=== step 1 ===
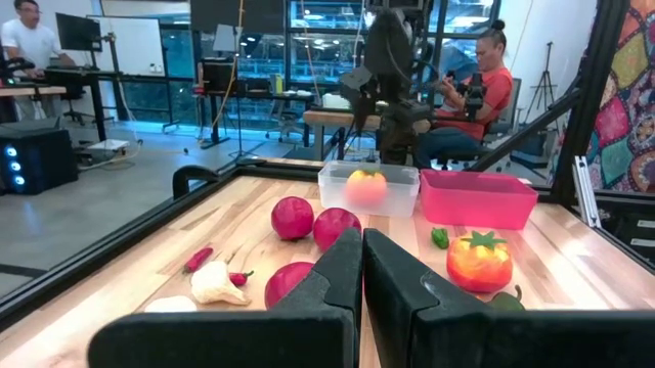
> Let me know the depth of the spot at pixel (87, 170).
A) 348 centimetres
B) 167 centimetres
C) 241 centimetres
A
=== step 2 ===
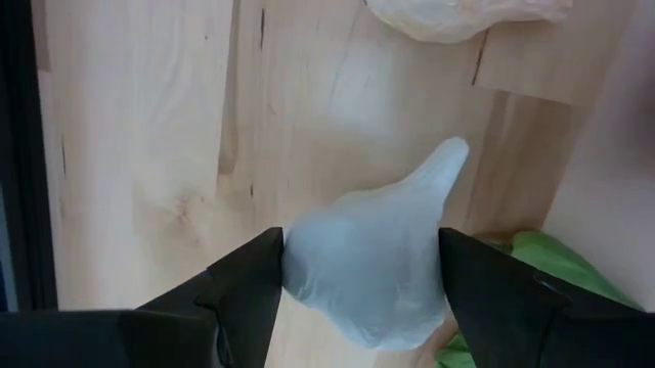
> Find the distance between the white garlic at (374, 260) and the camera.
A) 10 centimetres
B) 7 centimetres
A
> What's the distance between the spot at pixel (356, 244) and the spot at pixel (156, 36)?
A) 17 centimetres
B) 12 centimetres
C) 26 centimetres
B
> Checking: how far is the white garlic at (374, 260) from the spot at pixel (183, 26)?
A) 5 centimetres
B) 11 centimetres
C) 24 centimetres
B
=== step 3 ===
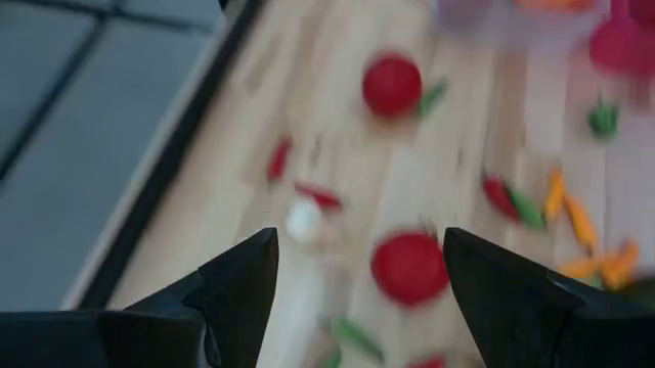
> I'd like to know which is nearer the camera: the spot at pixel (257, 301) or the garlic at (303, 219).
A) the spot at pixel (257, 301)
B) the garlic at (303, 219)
A
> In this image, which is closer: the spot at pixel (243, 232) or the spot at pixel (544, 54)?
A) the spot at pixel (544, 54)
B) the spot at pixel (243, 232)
B
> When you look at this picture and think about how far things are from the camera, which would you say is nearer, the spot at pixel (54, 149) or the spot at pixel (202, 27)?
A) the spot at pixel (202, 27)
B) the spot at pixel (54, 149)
B
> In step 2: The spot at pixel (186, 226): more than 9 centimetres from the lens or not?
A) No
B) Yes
B
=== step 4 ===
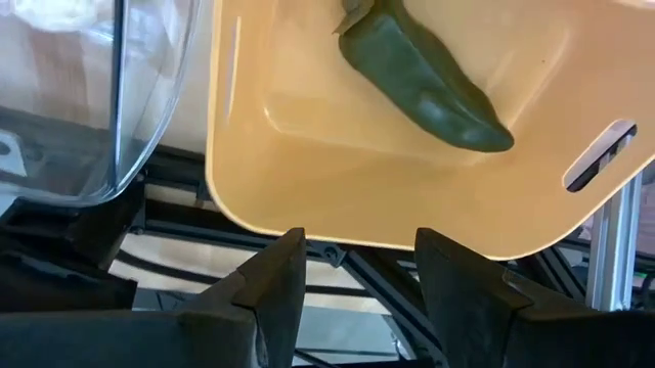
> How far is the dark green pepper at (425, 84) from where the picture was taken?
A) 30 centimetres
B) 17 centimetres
B
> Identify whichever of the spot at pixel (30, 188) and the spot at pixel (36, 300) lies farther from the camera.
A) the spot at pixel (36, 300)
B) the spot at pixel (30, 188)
B
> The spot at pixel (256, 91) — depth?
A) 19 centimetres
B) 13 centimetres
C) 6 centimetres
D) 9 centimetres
A
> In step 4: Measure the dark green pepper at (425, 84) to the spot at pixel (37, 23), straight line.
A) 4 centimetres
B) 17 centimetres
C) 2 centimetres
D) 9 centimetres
B
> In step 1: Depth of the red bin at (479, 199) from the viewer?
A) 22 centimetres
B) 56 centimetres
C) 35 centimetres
B
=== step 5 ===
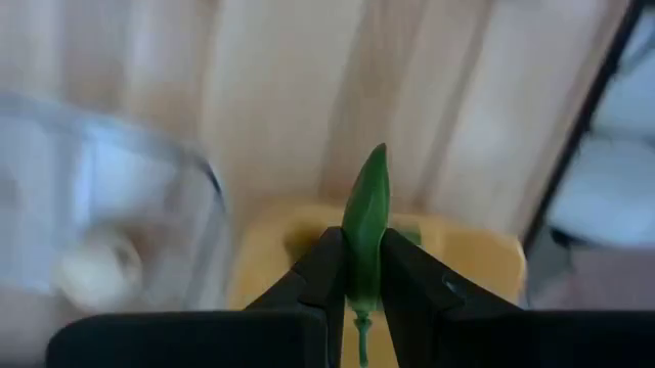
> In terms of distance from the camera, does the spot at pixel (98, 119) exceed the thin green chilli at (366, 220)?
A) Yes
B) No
A
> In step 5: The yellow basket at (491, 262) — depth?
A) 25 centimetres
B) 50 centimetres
A
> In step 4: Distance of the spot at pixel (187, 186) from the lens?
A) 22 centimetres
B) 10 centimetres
A
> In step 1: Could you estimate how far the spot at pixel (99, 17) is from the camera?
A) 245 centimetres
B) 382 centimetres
B
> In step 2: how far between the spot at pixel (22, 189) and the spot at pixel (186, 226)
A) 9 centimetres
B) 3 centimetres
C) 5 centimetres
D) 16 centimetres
A
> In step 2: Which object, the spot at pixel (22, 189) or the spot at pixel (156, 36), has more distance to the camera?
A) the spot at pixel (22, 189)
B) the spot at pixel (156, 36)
A
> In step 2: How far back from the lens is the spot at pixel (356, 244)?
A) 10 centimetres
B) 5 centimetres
A
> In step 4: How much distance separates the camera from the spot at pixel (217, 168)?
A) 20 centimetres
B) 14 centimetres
B
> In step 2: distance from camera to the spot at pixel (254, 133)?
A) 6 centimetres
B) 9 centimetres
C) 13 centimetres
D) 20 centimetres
C
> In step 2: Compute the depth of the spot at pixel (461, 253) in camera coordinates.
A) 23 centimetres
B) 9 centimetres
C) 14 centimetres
B
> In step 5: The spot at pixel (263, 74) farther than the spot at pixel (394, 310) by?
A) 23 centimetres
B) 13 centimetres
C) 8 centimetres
B
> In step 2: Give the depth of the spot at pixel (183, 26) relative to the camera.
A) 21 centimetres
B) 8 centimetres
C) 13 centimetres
C
